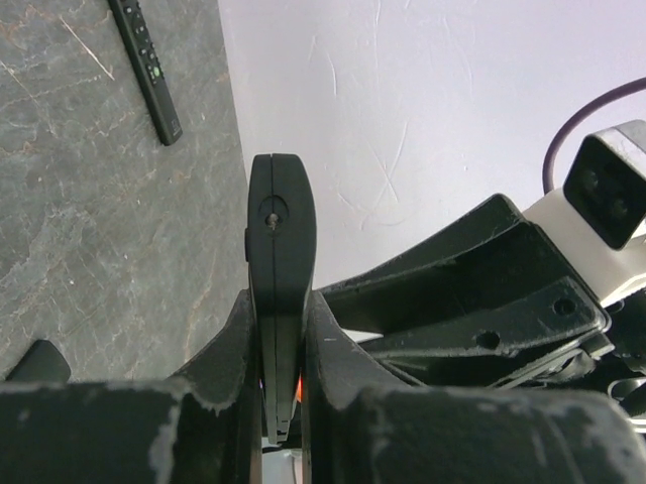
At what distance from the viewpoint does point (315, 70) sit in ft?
2.336

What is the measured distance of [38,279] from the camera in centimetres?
27.1

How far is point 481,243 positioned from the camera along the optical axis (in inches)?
8.32

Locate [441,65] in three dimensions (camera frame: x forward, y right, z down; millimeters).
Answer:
(697, 184, -277)

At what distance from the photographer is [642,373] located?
0.848 feet

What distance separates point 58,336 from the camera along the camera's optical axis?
0.932 ft

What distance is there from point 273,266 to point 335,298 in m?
0.116

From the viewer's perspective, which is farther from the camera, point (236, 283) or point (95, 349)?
point (236, 283)

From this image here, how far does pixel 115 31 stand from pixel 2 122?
0.564 feet

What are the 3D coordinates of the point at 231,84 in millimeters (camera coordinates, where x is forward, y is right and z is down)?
(697, -149, -256)

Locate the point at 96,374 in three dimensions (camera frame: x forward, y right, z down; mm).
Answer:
(320, -174, 102)

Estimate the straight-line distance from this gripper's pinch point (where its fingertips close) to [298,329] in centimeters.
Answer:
5.5

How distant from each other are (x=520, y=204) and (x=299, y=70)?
429 mm

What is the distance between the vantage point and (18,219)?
258mm

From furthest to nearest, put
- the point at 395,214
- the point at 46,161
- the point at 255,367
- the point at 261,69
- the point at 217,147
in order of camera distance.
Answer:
the point at 395,214, the point at 261,69, the point at 217,147, the point at 46,161, the point at 255,367

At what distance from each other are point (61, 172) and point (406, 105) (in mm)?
557

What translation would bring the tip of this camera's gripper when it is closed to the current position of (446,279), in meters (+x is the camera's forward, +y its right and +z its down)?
(0.069, 0.073, -0.001)

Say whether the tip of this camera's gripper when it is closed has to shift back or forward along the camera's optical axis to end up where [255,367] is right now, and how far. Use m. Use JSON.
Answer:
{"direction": "back", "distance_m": 0.067}

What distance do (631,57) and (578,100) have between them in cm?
8.2

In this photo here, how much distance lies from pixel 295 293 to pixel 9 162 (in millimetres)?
257

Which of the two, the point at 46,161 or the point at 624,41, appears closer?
the point at 46,161

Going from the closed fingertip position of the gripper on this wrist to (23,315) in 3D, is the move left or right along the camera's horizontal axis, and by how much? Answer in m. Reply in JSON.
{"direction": "left", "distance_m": 0.174}

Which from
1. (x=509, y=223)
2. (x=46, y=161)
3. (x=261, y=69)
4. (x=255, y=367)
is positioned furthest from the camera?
(x=261, y=69)

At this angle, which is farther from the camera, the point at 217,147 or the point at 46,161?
the point at 217,147

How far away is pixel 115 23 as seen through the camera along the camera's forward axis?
378 millimetres

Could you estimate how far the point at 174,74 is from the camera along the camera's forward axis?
0.489m

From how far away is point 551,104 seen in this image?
698mm
